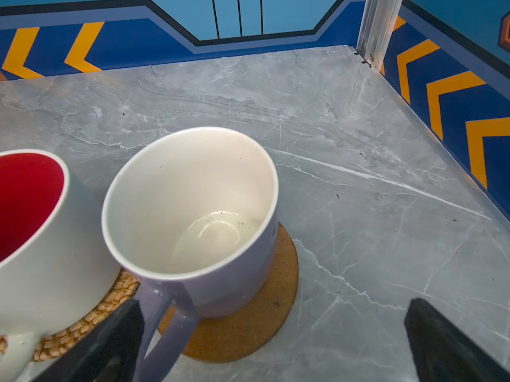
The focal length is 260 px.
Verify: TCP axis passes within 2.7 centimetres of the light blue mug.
No.
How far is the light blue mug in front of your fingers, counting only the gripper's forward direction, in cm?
8.4 centimetres.
